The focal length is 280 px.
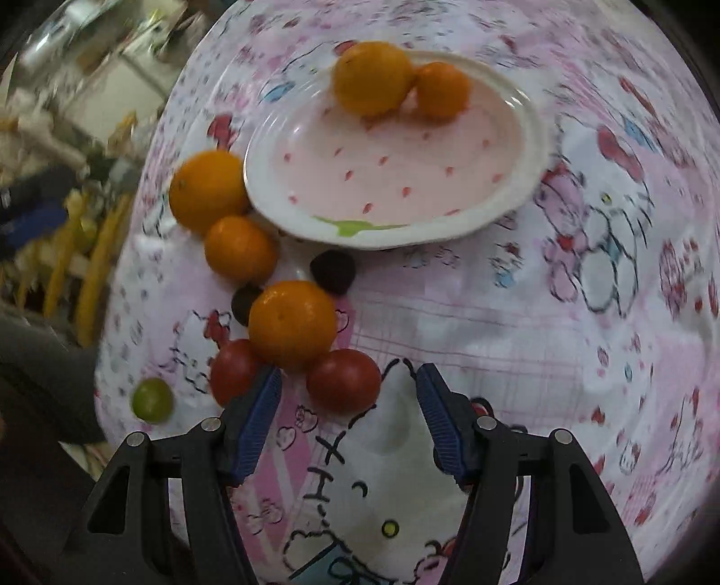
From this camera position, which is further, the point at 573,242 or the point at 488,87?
the point at 488,87

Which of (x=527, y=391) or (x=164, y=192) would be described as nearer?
(x=527, y=391)

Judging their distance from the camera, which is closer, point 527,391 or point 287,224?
point 527,391

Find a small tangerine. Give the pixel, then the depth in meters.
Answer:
[442,89], 0.131 meters

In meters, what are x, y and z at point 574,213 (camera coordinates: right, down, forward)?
(0.125, -0.048, 0.111)

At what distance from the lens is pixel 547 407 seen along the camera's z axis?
0.306 ft

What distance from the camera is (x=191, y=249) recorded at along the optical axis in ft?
0.59

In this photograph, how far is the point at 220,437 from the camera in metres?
0.07

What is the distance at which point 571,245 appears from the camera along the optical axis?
0.11 m

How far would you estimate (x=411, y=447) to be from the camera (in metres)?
0.11

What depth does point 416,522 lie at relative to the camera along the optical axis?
0.09 meters

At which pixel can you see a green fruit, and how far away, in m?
[152, 399], 0.133 m

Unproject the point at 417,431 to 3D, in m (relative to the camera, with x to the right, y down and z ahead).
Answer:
(0.031, 0.059, 0.112)

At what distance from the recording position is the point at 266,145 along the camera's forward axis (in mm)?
174

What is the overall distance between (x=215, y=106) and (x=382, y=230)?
0.23 m

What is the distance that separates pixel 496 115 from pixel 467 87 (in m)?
0.03

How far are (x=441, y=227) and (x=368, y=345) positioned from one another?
65 millimetres

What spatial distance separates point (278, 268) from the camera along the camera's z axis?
0.520 feet

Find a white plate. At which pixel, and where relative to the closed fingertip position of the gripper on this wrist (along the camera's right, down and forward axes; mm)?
[531, 149], offset (100, -120, -17)

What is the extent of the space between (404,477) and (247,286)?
12.9 cm
